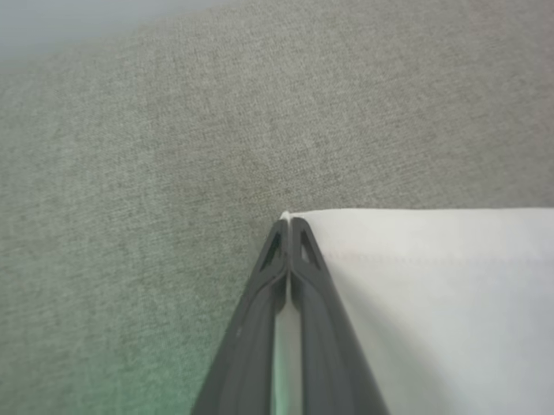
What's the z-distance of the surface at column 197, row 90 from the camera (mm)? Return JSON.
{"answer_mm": 106}
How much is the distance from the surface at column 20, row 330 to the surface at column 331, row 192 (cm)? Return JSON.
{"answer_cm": 10.2}
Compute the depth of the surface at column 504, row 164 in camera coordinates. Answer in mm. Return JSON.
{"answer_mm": 90}
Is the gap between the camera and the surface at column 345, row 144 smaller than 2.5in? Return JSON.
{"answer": false}
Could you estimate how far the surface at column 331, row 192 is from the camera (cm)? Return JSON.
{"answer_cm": 9.0}
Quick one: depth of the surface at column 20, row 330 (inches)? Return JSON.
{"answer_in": 3.1}
